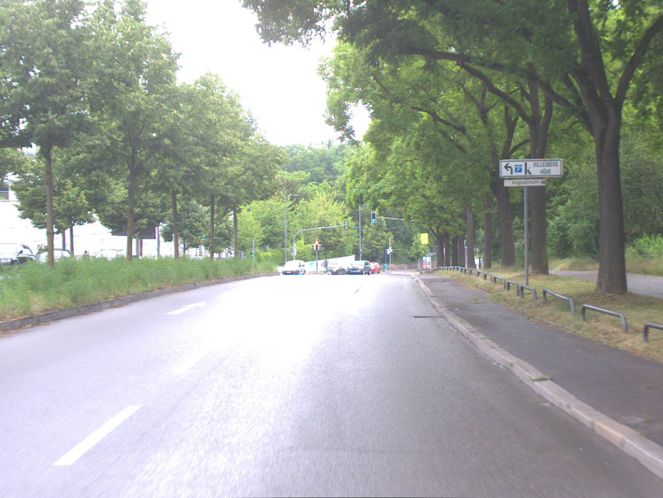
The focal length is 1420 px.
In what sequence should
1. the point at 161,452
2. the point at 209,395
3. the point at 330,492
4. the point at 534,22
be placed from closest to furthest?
the point at 330,492, the point at 161,452, the point at 209,395, the point at 534,22

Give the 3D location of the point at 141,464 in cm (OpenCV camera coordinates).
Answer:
(-122, 136, 909)

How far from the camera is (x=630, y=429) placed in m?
10.2

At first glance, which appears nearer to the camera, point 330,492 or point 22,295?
point 330,492

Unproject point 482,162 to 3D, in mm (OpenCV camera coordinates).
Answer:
(5289, -2999, 49601)

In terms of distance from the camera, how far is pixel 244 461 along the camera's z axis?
923cm

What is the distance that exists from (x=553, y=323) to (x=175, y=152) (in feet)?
67.6

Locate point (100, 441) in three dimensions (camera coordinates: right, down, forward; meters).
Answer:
(-1.65, 1.36, 10.15)

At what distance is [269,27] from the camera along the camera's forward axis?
27.7m

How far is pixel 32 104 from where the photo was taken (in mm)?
28943

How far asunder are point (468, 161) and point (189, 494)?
1531 inches

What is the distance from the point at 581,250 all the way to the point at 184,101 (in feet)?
139

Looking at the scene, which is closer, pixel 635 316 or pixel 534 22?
pixel 635 316

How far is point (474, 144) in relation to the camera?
47.1m

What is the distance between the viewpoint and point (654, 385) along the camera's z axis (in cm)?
1256

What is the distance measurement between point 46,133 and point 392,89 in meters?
18.4

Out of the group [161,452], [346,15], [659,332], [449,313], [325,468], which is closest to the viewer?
[325,468]

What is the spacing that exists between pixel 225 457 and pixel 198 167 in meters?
36.9

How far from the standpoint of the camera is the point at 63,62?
28.3m

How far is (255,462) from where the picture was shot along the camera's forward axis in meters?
9.33

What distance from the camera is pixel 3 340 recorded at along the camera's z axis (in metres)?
19.5

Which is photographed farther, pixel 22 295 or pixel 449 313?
pixel 449 313

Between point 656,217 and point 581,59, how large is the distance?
104ft
